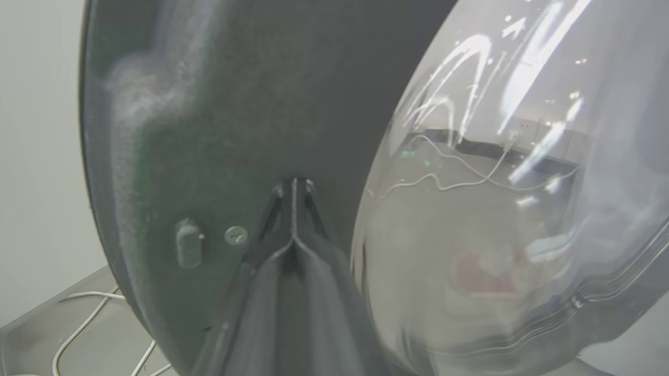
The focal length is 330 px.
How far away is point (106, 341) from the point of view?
2.110 ft

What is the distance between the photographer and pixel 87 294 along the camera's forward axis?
2.395 feet

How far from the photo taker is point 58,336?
63.6 cm

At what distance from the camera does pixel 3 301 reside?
1.791 feet

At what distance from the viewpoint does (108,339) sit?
0.65 meters
